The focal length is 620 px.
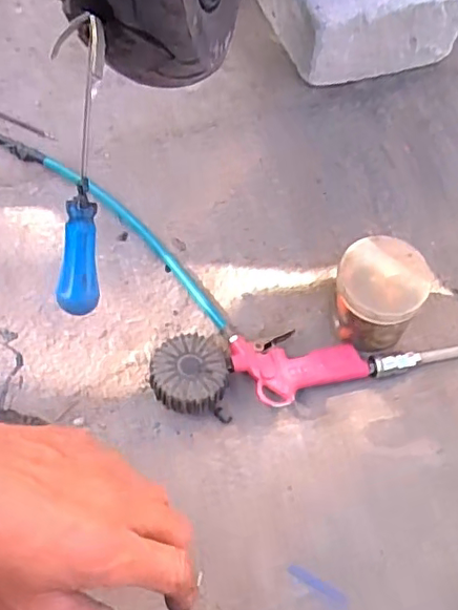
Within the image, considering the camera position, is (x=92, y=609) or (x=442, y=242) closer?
(x=92, y=609)

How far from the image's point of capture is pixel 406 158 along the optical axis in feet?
2.277

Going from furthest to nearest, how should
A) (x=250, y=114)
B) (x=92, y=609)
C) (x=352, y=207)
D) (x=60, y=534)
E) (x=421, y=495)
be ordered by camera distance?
(x=250, y=114) > (x=352, y=207) > (x=421, y=495) > (x=92, y=609) > (x=60, y=534)

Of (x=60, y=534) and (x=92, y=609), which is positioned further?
(x=92, y=609)

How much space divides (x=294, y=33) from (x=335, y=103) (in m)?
0.093

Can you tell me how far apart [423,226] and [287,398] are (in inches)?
10.01

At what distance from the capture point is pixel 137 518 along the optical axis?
0.299m

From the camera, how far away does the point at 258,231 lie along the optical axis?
0.650 metres

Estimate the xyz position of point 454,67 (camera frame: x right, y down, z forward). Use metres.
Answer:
(0.283, -0.297, 0.774)

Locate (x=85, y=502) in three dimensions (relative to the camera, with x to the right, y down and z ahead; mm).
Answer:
(-65, 89, 278)

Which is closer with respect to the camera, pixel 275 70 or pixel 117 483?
pixel 117 483

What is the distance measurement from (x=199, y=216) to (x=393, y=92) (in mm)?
299

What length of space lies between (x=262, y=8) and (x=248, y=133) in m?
0.189

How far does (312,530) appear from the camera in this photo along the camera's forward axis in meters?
0.515

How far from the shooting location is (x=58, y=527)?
0.867 ft

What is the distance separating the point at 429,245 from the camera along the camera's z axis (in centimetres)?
64.7

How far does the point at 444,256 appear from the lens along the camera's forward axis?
0.644 meters

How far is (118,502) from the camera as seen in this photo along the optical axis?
292 mm

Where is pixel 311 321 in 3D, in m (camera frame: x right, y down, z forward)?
(0.083, 0.017, 0.614)

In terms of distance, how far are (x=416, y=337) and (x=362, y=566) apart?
22.3 cm

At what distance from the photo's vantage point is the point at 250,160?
2.301 feet

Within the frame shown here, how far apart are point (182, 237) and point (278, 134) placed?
18.1 cm

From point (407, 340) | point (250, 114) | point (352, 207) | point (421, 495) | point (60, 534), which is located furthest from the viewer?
point (250, 114)
